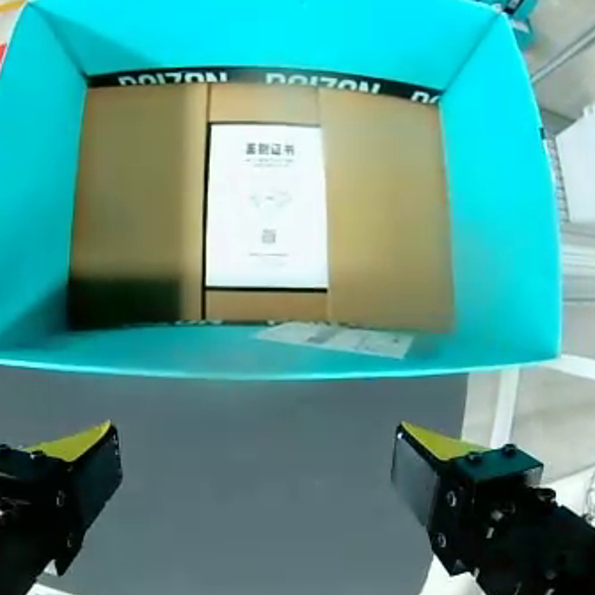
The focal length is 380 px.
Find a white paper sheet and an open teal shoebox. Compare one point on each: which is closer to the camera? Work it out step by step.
White paper sheet: at (261, 206), depth ≈ 34.5 cm
Open teal shoebox: at (29, 182), depth ≈ 25.3 cm
Comparison: 25.3 < 34.5
Closer to the camera: open teal shoebox
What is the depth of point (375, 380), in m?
0.35
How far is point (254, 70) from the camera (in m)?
0.32
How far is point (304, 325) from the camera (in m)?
0.33
